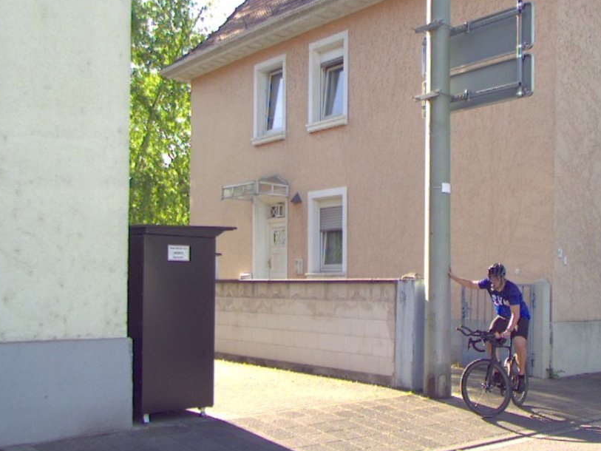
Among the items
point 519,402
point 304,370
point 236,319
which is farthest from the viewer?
point 236,319

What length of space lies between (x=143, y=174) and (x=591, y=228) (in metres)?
19.0

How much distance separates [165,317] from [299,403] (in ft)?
6.45

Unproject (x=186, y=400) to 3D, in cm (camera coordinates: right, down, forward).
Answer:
(-119, 176, 758)

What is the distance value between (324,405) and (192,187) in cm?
1358

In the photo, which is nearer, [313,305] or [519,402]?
[519,402]

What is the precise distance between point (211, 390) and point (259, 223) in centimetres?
945

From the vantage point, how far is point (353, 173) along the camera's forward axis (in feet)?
52.3

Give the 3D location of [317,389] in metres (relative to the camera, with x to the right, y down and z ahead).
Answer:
(0.22, 2.06, 9.48)

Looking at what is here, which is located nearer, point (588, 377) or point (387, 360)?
point (387, 360)

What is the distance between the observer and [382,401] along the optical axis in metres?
8.84

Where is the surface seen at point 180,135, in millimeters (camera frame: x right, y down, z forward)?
(-4940, -3487, 30485)

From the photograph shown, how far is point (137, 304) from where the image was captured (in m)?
7.54

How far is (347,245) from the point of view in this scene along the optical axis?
629 inches

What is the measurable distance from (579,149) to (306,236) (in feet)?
21.7

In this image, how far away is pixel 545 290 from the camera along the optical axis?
1190cm

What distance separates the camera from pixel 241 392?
9177mm

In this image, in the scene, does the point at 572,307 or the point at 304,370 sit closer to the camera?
the point at 304,370

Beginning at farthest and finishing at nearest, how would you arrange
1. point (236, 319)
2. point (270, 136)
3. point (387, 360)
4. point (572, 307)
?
1. point (270, 136)
2. point (236, 319)
3. point (572, 307)
4. point (387, 360)

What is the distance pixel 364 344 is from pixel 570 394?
9.73 feet

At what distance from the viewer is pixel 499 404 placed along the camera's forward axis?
29.1ft

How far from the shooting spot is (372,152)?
50.9 ft

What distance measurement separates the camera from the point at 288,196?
57.9 feet
